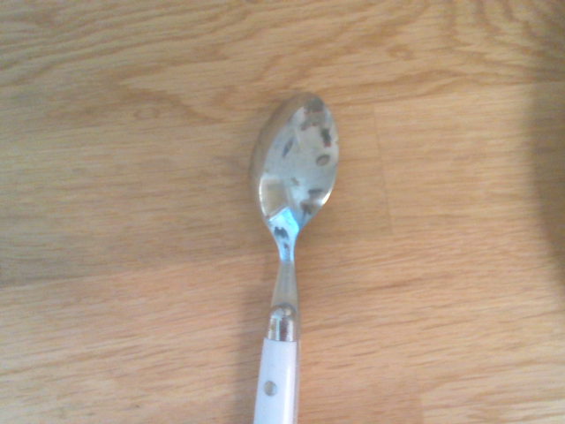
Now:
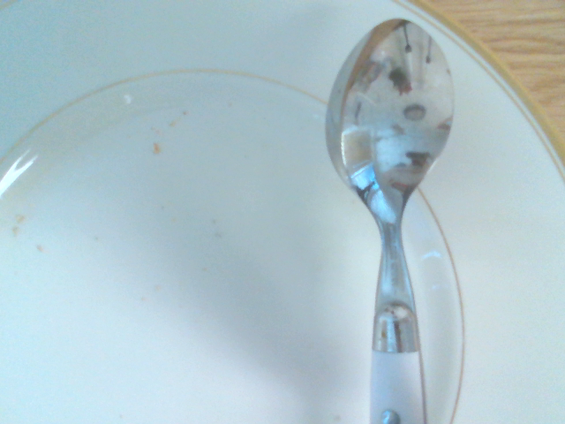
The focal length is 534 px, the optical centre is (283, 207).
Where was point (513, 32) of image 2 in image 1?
out of view
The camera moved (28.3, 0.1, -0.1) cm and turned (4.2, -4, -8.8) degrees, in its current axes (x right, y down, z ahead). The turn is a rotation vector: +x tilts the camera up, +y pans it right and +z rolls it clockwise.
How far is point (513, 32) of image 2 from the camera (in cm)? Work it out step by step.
Match in image 1: out of view, so can't triangulate
Depth ≈ 18.4 cm
